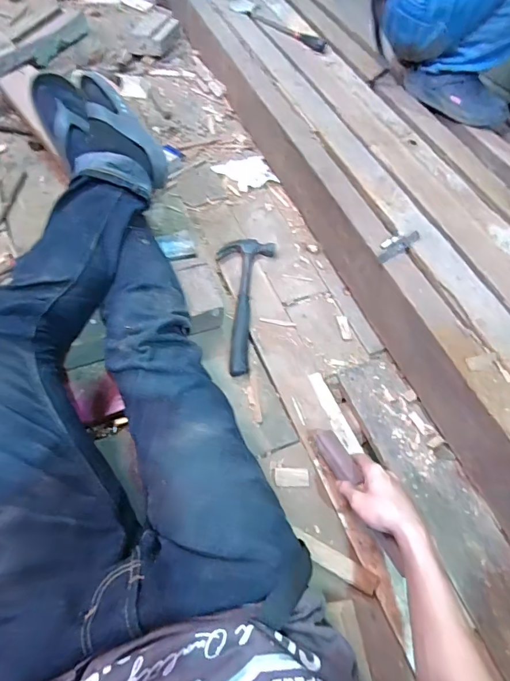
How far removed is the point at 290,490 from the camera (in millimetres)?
640

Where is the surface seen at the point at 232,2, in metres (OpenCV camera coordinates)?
(-0.077, -1.176, 1.408)

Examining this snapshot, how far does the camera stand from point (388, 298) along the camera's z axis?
74.6cm

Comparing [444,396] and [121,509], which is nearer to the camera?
[121,509]

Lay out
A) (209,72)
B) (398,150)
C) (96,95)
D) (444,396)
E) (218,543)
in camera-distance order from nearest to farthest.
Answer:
(218,543) → (444,396) → (96,95) → (398,150) → (209,72)

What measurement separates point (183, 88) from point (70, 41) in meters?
0.432

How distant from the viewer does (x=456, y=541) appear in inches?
23.97

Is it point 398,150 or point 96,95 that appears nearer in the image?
point 96,95

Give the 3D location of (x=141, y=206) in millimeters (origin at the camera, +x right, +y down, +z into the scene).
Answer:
(-201, -237, 715)

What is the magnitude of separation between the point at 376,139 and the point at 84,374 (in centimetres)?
84.3

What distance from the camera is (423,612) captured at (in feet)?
1.355

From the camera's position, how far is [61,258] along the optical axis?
0.596 m

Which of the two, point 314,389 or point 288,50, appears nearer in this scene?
point 314,389

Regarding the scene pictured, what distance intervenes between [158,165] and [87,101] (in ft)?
0.678

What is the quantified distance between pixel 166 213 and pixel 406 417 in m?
0.698

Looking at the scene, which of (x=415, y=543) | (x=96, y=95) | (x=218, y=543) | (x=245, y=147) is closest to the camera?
(x=218, y=543)

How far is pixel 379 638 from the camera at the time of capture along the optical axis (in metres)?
0.546

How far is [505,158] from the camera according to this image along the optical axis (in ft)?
3.204

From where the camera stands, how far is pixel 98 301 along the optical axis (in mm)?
647

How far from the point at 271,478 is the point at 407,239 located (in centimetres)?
50.0

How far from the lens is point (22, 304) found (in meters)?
0.525

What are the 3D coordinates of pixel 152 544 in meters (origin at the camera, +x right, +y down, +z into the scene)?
(-0.113, 0.225, 0.447)

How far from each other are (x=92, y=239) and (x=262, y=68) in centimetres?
82.6
